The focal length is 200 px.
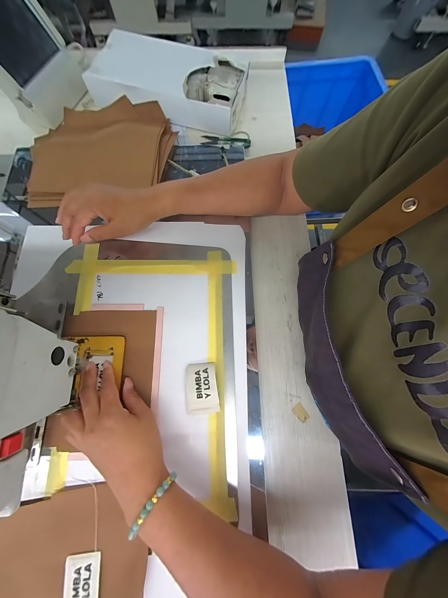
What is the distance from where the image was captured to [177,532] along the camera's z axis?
194 mm

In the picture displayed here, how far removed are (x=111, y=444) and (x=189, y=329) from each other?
16.3cm

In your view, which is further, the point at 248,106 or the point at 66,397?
the point at 248,106

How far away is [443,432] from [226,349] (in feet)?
0.741

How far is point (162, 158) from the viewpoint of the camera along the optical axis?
398mm

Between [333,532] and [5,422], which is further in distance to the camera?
[333,532]

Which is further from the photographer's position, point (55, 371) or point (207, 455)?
point (207, 455)

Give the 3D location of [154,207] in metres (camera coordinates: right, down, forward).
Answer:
(-0.105, -0.138, 0.307)

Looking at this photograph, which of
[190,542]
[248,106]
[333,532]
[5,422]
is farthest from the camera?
[248,106]

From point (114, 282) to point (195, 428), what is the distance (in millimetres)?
259

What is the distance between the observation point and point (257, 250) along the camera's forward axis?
0.373 meters

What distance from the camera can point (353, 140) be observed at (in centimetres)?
22.7

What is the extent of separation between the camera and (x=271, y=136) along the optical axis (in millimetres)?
436

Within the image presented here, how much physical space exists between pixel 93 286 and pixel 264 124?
48.7 cm

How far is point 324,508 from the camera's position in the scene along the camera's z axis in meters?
0.277

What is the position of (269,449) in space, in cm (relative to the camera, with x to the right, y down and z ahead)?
(6.6, 21.6, 29.2)

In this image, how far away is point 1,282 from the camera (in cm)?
72.9

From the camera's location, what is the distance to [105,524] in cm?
25.8

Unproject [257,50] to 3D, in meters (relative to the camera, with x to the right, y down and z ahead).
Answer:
(0.078, -0.577, 0.473)

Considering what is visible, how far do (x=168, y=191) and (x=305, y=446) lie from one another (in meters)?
0.430

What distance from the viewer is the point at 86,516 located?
0.886 ft

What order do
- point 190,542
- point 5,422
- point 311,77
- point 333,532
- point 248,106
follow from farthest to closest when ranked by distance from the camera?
point 311,77 → point 248,106 → point 333,532 → point 190,542 → point 5,422

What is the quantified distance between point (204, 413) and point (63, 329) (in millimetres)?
247
